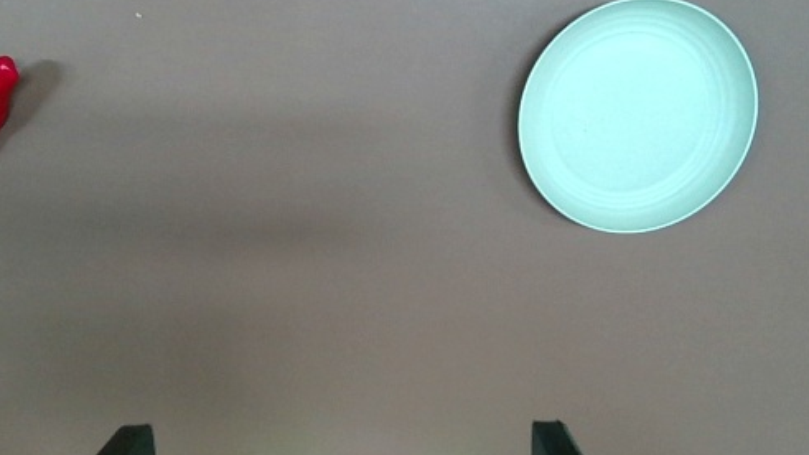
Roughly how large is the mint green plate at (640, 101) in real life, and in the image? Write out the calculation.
Real size ~ 22.5 cm
Edges: (549, 202), (724, 27)
Size in the image = sqrt((724 - 549)**2 + (202 - 27)**2) = 247 px
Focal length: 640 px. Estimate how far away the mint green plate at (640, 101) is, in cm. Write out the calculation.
Depth = focal length * real size / size in the image = 640 * 22.5 / 247 = 58.3 cm
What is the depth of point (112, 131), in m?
0.64
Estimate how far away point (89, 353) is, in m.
0.71
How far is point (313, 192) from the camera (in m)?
0.65
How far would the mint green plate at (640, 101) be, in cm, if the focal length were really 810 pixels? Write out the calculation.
Depth = focal length * real size / size in the image = 810 * 22.5 / 247 = 73.8 cm
